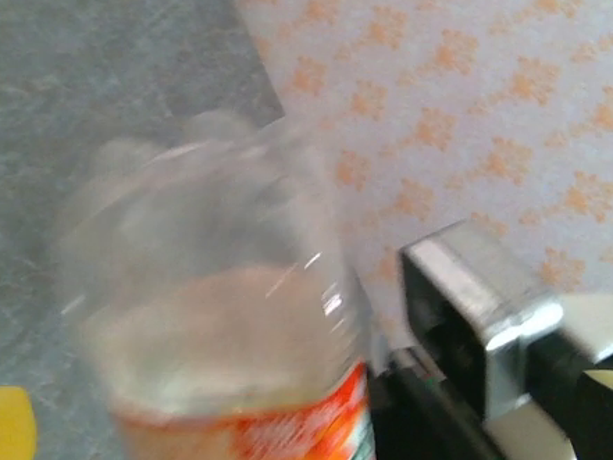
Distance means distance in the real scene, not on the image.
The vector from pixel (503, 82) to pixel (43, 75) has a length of 18.7 in.
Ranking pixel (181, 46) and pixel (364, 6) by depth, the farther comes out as pixel (364, 6).
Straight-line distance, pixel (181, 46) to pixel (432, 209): 13.9 in.
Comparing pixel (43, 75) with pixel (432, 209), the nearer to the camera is pixel (43, 75).
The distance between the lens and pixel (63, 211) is 15.5 in.
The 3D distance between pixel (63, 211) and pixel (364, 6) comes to 18.4 in.
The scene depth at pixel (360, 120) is 27.8 in.
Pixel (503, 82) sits 24.1 in from the camera.
